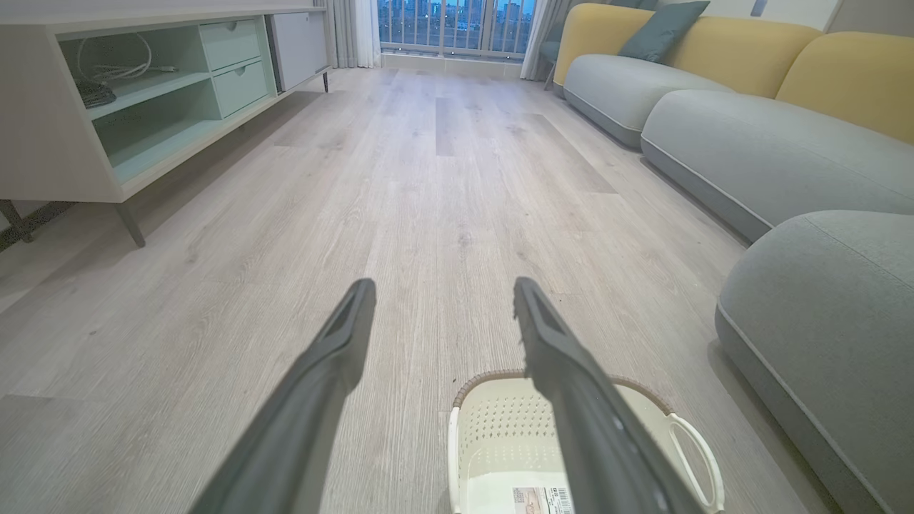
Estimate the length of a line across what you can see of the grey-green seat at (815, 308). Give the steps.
Real size ≈ 41.7 cm
Opposite edges: (815, 213), (815, 471)
Apparent size = 471 - 213 = 258 px
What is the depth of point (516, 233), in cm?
111.6
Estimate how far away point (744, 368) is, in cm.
64.0
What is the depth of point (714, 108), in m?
1.32
